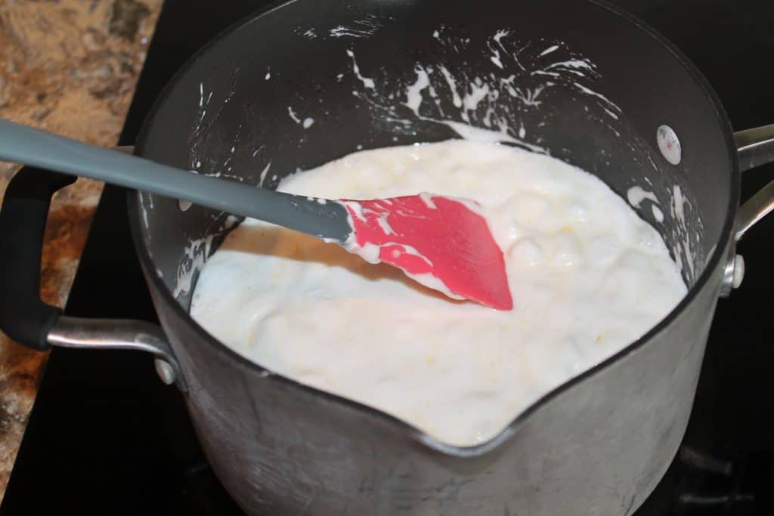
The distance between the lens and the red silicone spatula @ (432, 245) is 56 cm.
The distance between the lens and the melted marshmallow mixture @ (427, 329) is 55 cm.
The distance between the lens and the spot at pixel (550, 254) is 58 cm.
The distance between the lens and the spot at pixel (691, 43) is 67 cm.
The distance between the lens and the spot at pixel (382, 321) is 56 cm.
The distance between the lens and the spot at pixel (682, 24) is 68 cm.
